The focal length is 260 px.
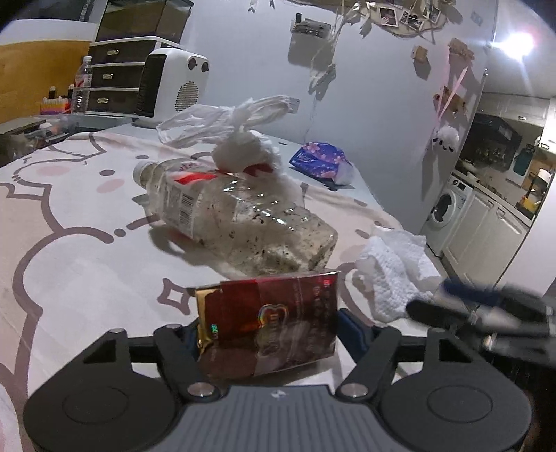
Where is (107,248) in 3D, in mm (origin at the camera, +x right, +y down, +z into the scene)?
(-146, -4, 189)

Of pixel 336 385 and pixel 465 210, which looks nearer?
pixel 336 385

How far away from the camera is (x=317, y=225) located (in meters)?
0.205

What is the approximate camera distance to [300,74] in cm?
75.2

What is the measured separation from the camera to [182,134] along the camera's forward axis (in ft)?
0.595

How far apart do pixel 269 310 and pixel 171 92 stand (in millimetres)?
694

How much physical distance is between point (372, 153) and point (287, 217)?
2.671 ft

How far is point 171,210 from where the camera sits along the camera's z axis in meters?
0.215

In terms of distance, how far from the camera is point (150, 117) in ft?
1.833

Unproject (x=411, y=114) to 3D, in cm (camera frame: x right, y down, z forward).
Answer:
(48.8, -50.7, 75.4)

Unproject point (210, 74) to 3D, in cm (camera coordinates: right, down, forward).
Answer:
(-25.2, -67.3, 78.3)

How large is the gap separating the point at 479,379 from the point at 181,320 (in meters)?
0.161

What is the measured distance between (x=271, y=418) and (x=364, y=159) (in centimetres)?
97.3

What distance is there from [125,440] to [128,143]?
51.2 centimetres

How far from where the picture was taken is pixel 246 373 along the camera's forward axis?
120mm

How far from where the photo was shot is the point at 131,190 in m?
0.280

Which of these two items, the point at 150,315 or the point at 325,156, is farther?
the point at 325,156

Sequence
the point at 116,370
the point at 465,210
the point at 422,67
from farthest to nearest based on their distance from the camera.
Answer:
1. the point at 465,210
2. the point at 422,67
3. the point at 116,370

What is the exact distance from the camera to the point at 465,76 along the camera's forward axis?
60.9cm

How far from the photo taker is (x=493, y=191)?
6.472ft

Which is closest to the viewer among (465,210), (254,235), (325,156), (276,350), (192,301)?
(276,350)

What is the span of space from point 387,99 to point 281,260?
87.1 cm
